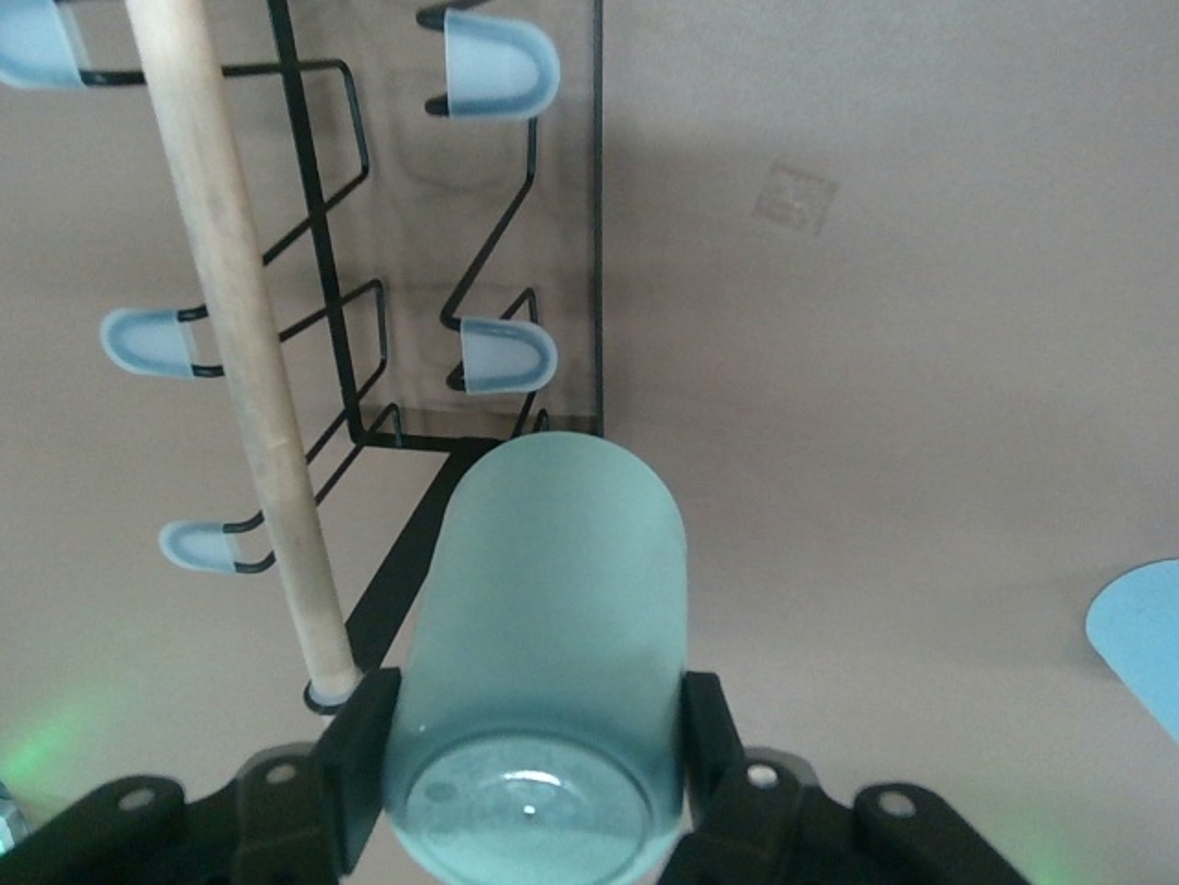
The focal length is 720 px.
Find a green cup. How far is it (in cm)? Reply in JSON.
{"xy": [535, 769], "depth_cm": 12.5}
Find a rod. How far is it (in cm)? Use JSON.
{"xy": [174, 41], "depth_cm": 13.7}
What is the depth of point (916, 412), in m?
0.338
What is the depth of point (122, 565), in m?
0.453
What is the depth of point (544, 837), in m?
0.132
